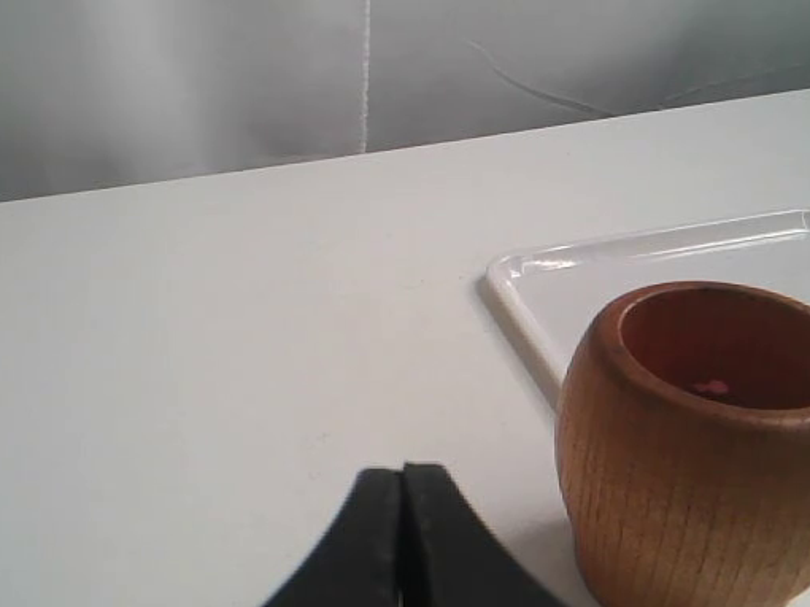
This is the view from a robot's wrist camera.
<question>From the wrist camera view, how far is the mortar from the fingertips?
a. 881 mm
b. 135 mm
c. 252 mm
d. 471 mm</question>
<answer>b</answer>
